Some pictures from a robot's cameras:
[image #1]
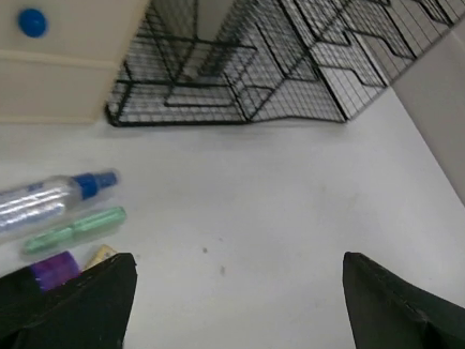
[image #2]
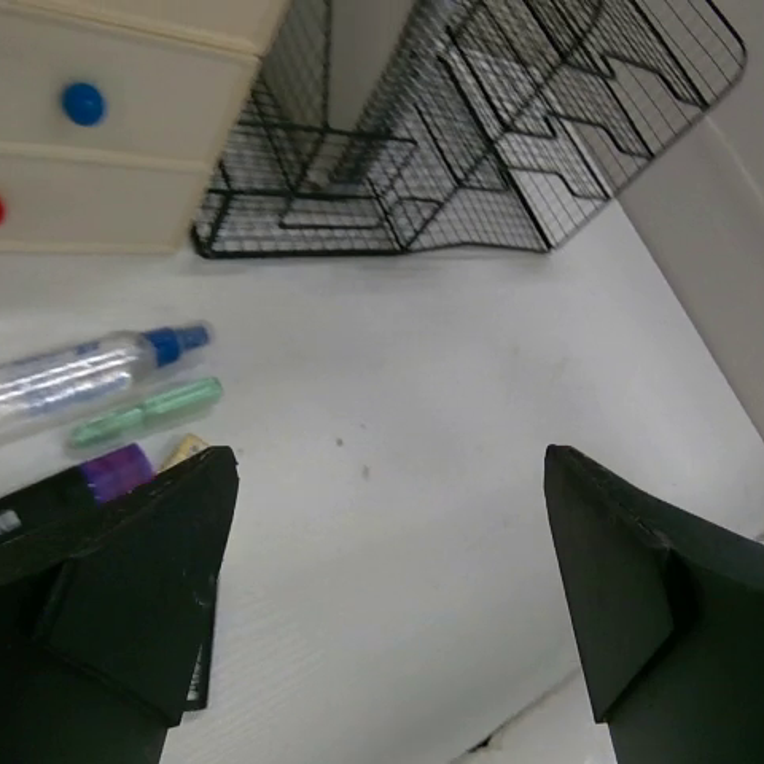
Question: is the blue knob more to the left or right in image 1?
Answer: left

